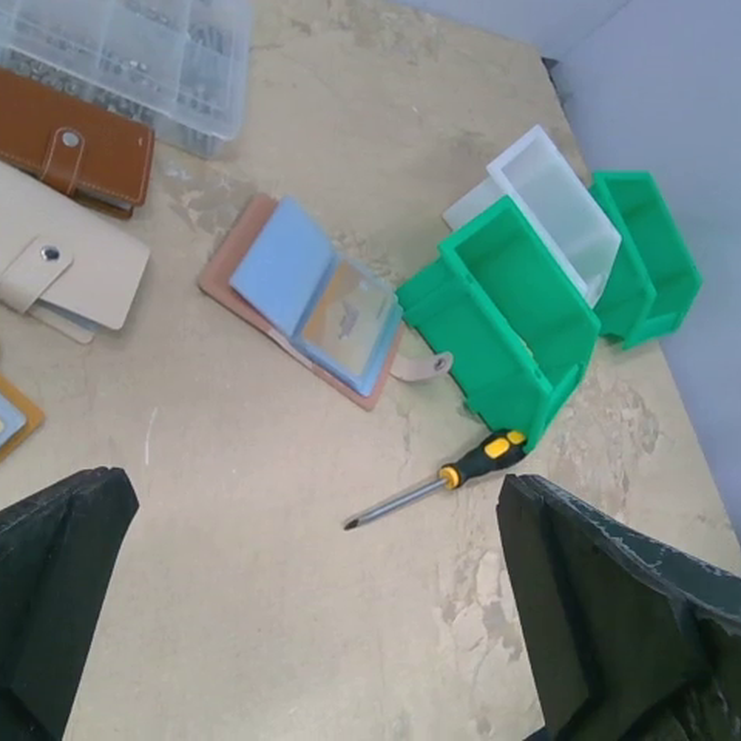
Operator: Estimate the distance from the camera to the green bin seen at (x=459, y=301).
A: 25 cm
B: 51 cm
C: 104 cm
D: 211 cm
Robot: B: 51 cm
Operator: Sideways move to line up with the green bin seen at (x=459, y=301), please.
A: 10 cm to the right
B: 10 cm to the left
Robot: A: 10 cm to the right
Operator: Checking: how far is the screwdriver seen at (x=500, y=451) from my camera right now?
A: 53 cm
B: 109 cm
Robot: A: 53 cm
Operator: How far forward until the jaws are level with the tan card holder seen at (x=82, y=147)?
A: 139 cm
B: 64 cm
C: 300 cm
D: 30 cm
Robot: D: 30 cm
